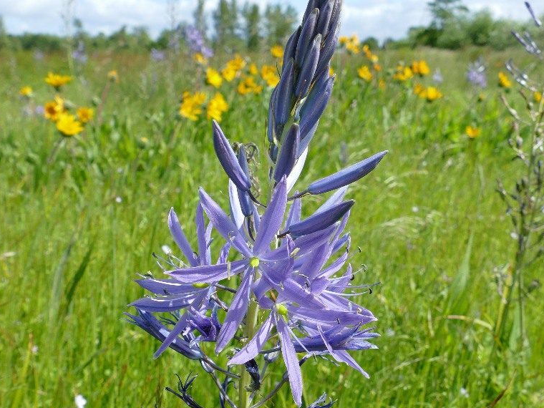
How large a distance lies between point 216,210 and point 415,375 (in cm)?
166

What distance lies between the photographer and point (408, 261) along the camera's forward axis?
132 inches

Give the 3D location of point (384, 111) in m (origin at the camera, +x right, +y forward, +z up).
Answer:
(1.60, 6.80, 1.32)

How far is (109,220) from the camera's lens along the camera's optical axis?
3689mm

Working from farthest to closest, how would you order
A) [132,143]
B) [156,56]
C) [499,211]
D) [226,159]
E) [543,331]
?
[156,56], [132,143], [499,211], [543,331], [226,159]

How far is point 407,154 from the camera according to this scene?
5.62 meters

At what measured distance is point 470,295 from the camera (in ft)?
9.34

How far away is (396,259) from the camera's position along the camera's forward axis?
349 centimetres

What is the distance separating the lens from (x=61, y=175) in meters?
5.27

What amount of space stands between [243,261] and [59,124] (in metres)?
3.57

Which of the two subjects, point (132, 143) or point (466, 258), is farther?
point (132, 143)

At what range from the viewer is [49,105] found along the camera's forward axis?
177 inches

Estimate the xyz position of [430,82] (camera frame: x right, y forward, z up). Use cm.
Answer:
(393, 1172, 300)

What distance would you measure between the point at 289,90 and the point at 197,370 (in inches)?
59.5

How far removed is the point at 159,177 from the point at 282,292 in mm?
4056

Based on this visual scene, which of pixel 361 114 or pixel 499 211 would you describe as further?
pixel 361 114

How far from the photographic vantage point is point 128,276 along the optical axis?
2.92m

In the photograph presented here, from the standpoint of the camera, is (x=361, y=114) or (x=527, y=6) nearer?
(x=527, y=6)

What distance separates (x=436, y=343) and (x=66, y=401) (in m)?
1.76

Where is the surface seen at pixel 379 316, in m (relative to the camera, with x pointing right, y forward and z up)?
(0.61, 2.66, -0.64)

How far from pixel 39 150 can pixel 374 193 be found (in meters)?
3.64

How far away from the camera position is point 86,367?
7.74ft

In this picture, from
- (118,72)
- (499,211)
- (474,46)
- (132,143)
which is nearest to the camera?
(499,211)
